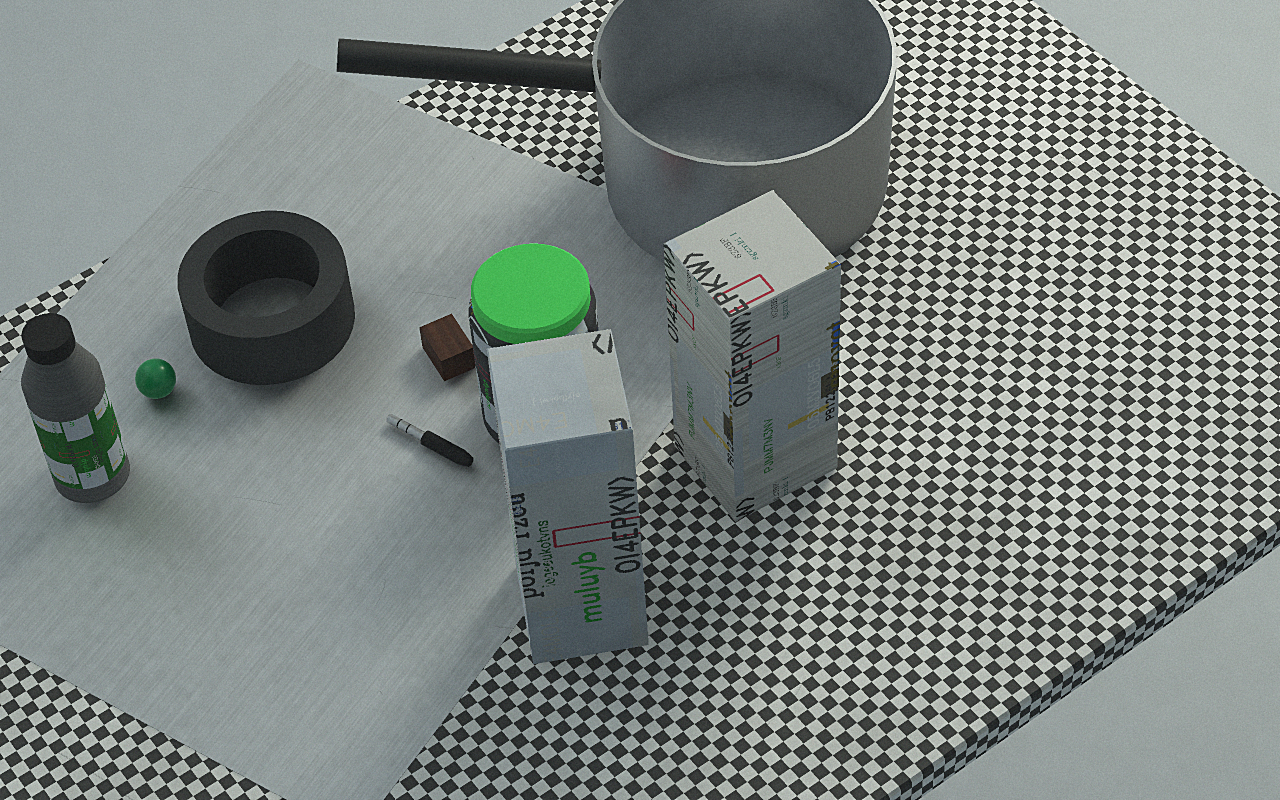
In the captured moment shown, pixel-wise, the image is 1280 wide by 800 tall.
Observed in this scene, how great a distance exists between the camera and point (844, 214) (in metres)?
1.847

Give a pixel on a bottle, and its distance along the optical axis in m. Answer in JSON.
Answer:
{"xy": [72, 412], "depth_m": 1.705}

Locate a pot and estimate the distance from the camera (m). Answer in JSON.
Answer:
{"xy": [712, 107], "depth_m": 1.963}

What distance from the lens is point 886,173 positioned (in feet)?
6.195

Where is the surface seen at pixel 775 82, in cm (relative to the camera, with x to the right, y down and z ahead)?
(9.6, -22.4, 197.6)

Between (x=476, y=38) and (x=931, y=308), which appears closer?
(x=931, y=308)

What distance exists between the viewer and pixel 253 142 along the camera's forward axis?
196.7cm

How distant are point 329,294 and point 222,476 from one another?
0.137 metres

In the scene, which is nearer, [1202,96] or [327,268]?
[327,268]

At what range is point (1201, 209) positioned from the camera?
189.0 cm

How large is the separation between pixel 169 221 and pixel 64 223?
94.5 cm

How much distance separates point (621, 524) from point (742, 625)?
144mm

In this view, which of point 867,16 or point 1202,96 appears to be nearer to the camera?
point 867,16

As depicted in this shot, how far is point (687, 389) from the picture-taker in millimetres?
1709

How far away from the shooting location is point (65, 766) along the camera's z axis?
1.653 m

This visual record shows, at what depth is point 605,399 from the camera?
1537mm

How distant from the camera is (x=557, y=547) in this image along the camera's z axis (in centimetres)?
159.5

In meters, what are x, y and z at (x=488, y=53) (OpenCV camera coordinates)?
(-0.099, -0.226, 1.831)

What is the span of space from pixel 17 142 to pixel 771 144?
1219 millimetres
